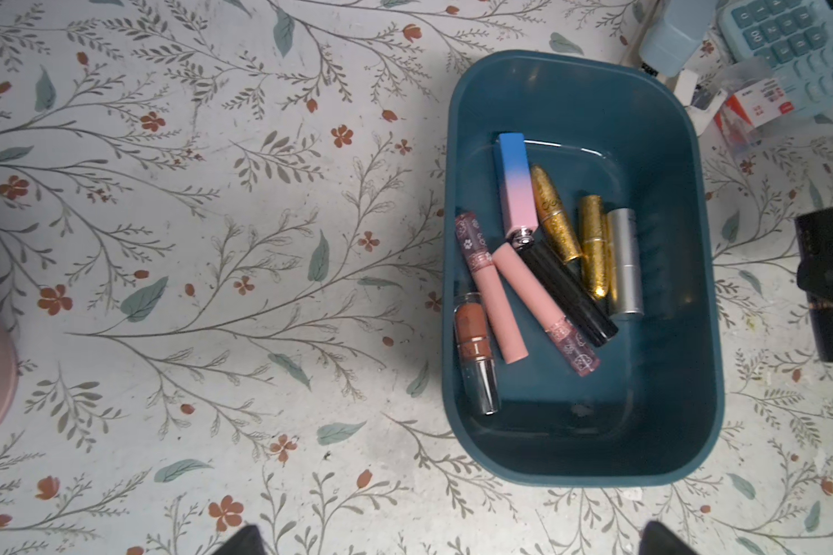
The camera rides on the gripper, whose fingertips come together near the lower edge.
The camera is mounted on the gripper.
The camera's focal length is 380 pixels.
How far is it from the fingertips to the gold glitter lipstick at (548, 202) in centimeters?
23.8cm.

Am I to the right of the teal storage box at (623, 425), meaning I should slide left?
No.

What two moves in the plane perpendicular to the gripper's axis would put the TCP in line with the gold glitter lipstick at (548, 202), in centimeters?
7.3cm to the right; 4.0cm up.

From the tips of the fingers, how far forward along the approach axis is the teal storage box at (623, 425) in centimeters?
14.9cm.

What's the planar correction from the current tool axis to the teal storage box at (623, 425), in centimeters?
12.5cm to the right; 9.2cm down.

